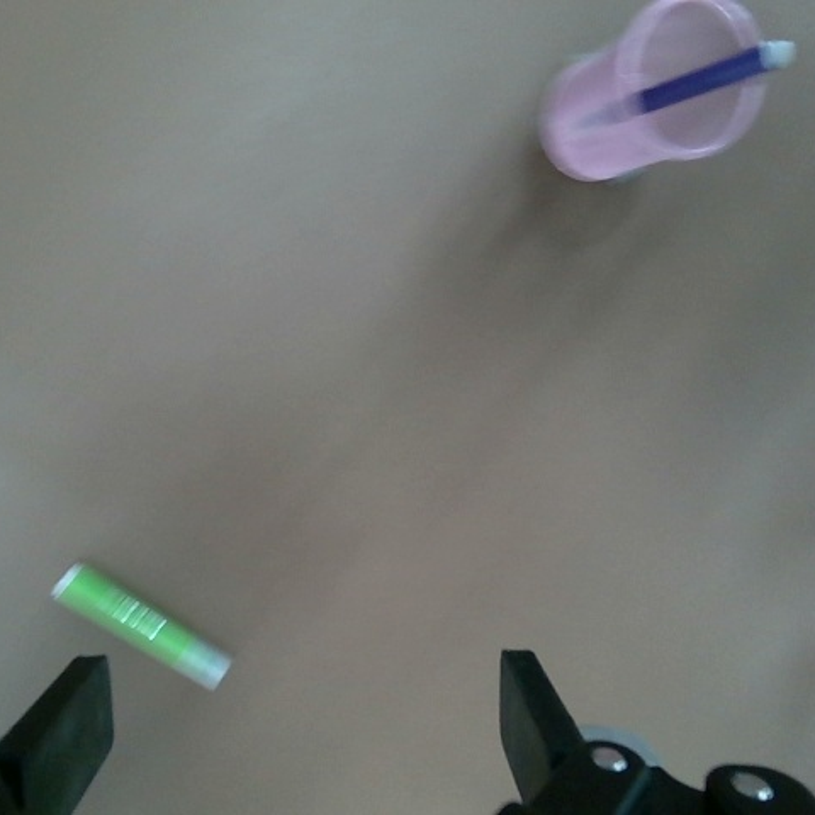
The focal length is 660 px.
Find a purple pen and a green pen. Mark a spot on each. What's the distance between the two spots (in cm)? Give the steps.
Purple pen: at (695, 80), depth ~ 37.9 cm
Green pen: at (141, 627), depth ~ 45.7 cm
Difference in the image plane ~ 48.7 cm
Depth difference = 45.7 - 37.9 = 7.8 cm
Total distance = sqrt(difference in the image plane**2 + depth difference**2) = sqrt(48.7**2 + 7.8**2) = 49.3 cm
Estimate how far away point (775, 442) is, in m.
0.546
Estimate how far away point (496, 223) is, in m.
0.466
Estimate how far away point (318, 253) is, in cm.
44.5
